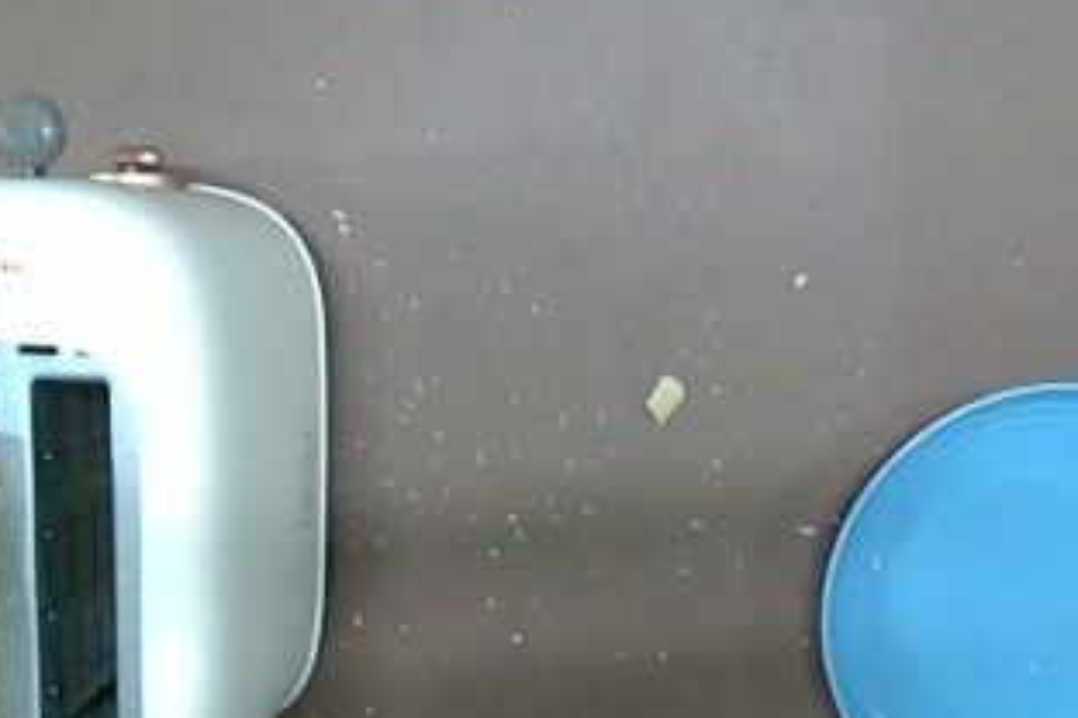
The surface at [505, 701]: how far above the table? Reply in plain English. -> Relative to the table, the height of the surface at [505, 701] is 0 millimeters.
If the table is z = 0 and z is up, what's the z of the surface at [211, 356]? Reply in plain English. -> Relative to the table, the height of the surface at [211, 356] is 148 millimeters.
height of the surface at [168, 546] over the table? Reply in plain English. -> Relative to the table, the height of the surface at [168, 546] is 162 millimeters.
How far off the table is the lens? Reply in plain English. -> The camera is 568 millimeters above the table.
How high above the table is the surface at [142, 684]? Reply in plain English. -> The surface at [142, 684] is 163 millimeters above the table.
